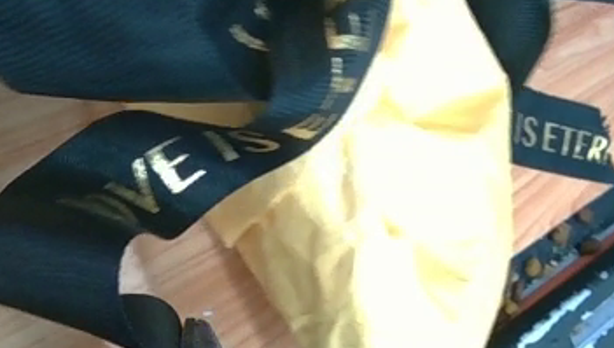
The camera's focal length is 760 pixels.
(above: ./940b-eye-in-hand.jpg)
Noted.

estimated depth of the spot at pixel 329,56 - 5 in
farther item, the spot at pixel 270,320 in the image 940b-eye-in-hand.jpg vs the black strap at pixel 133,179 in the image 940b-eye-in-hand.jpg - The spot at pixel 270,320 in the image 940b-eye-in-hand.jpg
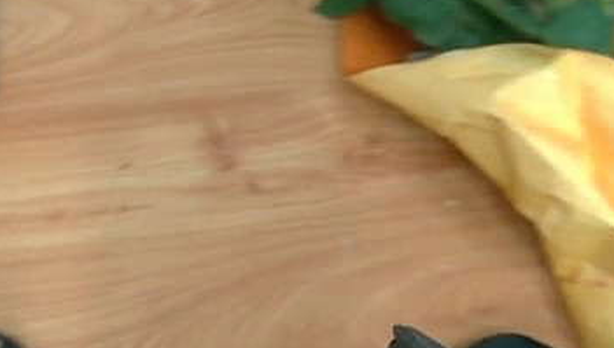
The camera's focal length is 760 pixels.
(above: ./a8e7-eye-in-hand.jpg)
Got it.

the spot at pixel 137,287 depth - 16 in
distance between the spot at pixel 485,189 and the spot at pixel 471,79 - 3 in
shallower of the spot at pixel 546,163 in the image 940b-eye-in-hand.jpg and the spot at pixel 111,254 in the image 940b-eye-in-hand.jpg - The spot at pixel 111,254 in the image 940b-eye-in-hand.jpg
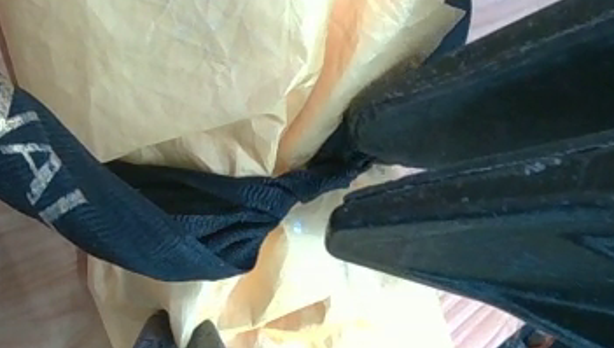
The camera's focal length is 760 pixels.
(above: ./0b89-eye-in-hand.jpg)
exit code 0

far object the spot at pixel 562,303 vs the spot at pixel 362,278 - The spot at pixel 362,278
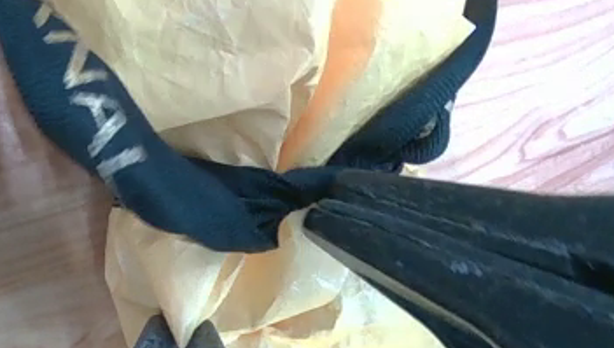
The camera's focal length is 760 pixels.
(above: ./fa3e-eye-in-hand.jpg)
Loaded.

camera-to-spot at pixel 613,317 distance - 3 in
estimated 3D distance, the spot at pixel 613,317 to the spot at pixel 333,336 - 3 in
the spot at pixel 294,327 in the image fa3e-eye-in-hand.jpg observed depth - 6 in
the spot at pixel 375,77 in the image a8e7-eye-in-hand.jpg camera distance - 17 in
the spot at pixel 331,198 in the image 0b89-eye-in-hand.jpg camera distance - 5 in
